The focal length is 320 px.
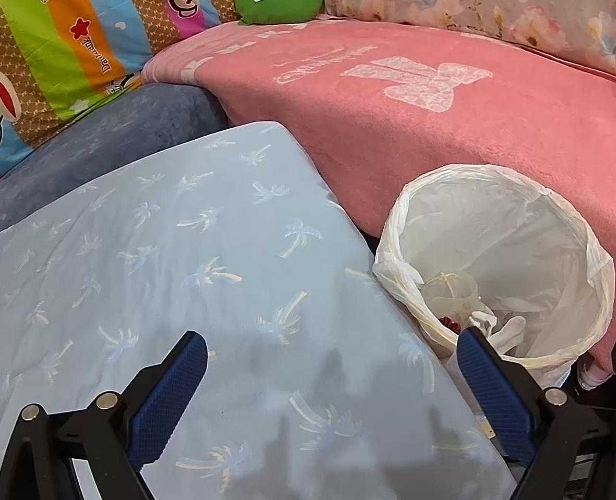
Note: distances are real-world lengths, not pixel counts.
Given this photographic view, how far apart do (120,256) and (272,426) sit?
261mm

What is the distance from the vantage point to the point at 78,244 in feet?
1.18

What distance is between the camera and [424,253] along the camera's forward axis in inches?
16.18

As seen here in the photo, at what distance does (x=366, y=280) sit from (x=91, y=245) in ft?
1.14

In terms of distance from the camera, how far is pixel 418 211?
346 mm

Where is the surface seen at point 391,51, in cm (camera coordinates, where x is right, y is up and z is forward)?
(18.0, 44.4, 60.0)

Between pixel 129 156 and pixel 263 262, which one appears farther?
pixel 129 156

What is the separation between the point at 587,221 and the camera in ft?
0.88

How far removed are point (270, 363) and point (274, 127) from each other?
1.256 ft

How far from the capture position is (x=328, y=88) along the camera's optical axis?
0.47m

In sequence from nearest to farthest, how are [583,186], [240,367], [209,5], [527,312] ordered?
[240,367], [583,186], [527,312], [209,5]

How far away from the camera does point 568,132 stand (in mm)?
340

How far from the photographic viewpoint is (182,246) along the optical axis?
1.084ft

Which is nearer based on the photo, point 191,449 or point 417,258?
point 191,449

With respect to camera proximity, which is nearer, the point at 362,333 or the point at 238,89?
the point at 362,333

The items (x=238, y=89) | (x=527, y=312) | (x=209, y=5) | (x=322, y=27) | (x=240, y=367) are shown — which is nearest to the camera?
(x=240, y=367)

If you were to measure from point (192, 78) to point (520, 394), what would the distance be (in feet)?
2.94

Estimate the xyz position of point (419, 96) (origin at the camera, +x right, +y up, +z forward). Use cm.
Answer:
(16.2, 22.8, 41.7)

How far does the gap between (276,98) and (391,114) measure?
23.4cm

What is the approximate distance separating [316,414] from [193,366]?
13.4 centimetres

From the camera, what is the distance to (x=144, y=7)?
2.368ft

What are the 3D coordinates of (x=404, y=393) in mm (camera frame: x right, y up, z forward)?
(67, -102, 204)

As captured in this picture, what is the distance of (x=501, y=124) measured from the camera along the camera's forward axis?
1.186 ft
